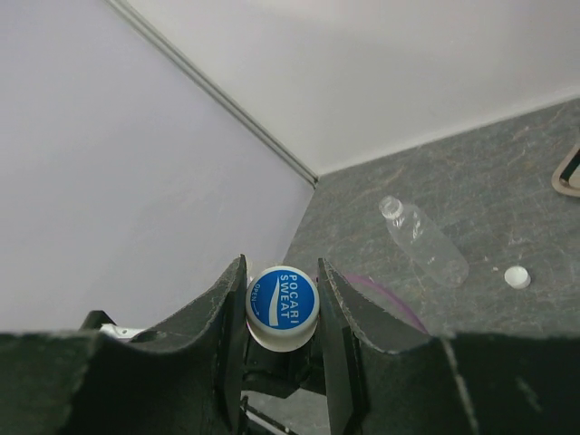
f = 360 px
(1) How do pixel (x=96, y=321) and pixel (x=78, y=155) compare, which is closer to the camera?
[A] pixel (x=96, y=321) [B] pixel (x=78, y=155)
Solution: [A] pixel (x=96, y=321)
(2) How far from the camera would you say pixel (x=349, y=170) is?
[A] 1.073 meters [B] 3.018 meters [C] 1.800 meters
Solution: [A] 1.073 meters
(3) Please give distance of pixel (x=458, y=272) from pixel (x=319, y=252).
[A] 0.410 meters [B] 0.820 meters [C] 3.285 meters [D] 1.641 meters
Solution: [A] 0.410 meters
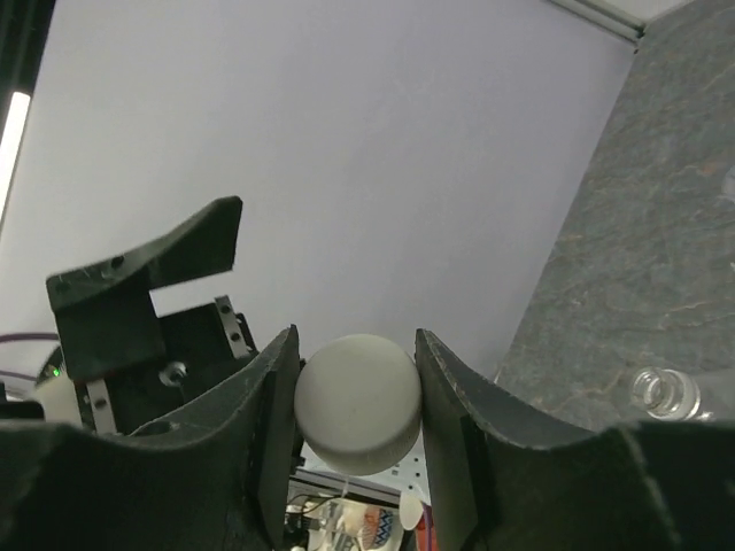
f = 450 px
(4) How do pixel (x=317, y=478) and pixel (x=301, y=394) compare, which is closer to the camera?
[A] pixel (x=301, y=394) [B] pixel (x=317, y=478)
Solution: [A] pixel (x=301, y=394)
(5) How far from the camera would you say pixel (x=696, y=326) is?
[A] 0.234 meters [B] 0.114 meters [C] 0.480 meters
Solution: [C] 0.480 meters
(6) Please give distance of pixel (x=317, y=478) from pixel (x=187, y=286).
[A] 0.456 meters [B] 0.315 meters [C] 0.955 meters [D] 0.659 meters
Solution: [A] 0.456 meters
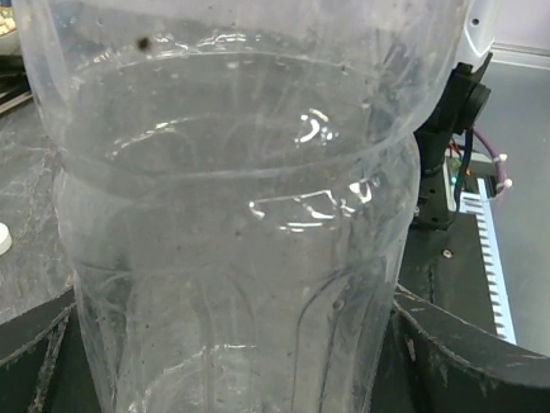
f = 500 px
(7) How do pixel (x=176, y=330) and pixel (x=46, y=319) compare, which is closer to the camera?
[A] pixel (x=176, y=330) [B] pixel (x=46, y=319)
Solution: [A] pixel (x=176, y=330)
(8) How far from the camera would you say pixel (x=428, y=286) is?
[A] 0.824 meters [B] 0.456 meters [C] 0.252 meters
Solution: [B] 0.456 meters
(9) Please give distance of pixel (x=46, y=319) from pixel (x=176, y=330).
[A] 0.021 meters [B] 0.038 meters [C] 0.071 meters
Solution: [B] 0.038 meters
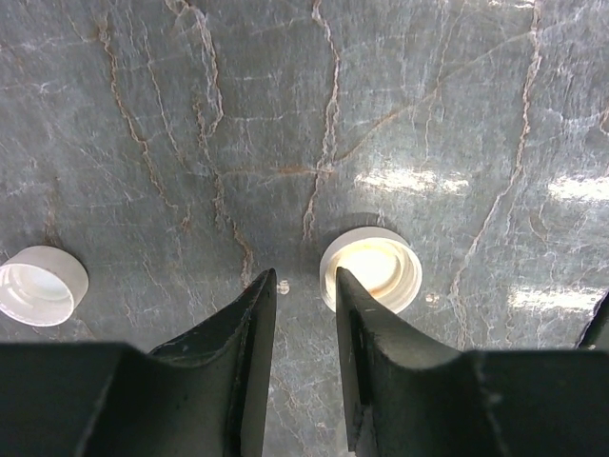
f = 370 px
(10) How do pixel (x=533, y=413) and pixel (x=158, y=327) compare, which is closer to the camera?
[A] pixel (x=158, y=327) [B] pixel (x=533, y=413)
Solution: [B] pixel (x=533, y=413)
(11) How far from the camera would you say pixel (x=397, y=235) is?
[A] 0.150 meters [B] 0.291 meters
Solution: [A] 0.150 meters
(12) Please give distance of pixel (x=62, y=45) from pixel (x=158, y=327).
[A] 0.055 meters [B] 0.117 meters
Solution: [B] 0.117 meters
